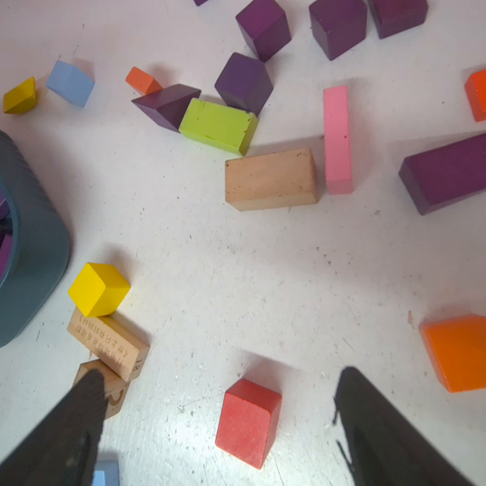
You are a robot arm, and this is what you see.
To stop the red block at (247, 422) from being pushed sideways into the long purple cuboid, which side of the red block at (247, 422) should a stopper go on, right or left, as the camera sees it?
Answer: Right.
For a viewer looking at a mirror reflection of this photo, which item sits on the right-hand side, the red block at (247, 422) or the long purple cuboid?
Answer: The red block.
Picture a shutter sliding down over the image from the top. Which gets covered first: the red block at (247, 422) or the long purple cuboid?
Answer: The long purple cuboid.
